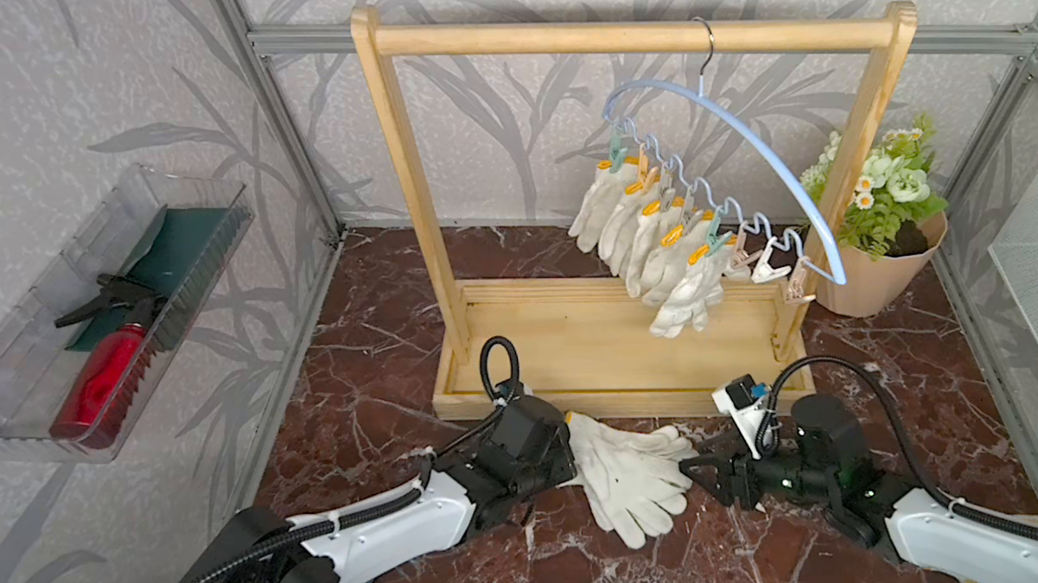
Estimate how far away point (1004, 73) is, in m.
1.025
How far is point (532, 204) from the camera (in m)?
1.243
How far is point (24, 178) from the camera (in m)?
0.620
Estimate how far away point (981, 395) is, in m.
1.007
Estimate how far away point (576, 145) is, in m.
1.141
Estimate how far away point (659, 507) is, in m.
0.874
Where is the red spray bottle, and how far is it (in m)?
(95, 406), 0.571 m
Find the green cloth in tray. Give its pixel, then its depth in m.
(168, 262), 0.738 m
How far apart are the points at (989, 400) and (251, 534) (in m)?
1.010
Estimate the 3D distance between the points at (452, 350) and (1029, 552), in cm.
76.4
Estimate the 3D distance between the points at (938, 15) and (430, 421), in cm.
98.1
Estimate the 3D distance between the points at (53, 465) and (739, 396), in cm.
73.4
